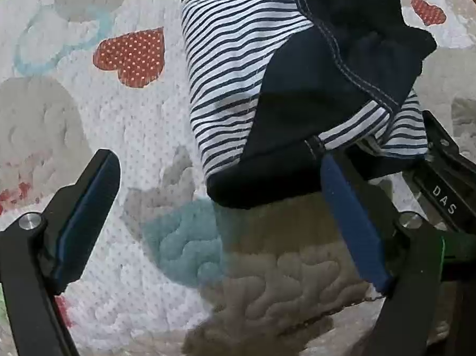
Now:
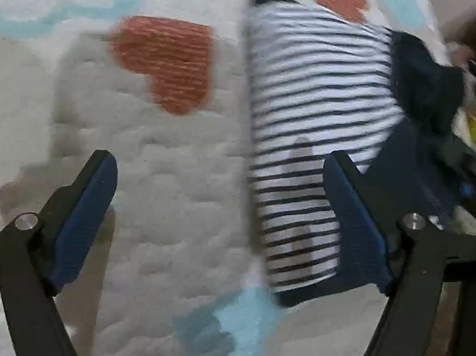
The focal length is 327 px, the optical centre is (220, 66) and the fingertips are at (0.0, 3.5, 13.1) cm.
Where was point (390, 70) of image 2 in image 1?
out of view
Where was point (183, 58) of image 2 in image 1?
[141, 52]
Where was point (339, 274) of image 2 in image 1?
[248, 158]
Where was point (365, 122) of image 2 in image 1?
[258, 39]
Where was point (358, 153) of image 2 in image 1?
[253, 63]
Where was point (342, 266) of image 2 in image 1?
[248, 151]
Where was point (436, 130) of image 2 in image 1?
[374, 29]
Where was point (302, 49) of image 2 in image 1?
[203, 11]
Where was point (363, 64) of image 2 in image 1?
[253, 0]
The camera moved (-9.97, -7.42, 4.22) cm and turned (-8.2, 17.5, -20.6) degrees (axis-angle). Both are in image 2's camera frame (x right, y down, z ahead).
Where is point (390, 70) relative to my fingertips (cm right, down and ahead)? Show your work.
Same point in image 1: out of view, so can't triangulate
Estimated depth ≈ 17.9 cm
Right of the camera ≈ 10.3 cm
Down from the camera ≈ 0.2 cm
From the fingertips = (right, down, depth) - fingertips = (10.3, 0.2, 17.9) - (0.0, 3.5, 13.1) = (10.3, -3.3, 4.8) cm
Would closing now pinch that exact spot? no
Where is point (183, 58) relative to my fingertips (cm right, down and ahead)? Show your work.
Same point in image 1: (141, 52)
Lens distortion: small
Without the rotation = (141, 52) rotated by (8.2, -17.5, 20.6) degrees = (43, -51)
Shift in x = 43 - 183 = -140 px
Pixels from centre = 43 - 220 = -177 px
Depth = (focal length × move right - pixels from centre × move ahead) / shift = (327 × (-9.97) - (-177) × 4.22) / (-140) = (-3260.19 - (-746.94)) / (-140) = -2513.25 / (-140) = 18.0 cm
Right of the camera = (x - centre x) × depth / focal length = (183 - 220) × 18.0 / 327 = -2.0 cm
Down from the camera = (y - centre y) × depth / focal length = (58 - 66) × 18.0 / 327 = -0.4 cm
From the fingertips = (right, down, depth) - fingertips = (-2.0, -0.4, 18.0) - (0.0, 3.5, 13.1) = (-2.0, -3.9, 4.9) cm
Would closing now pinch that exact spot? no
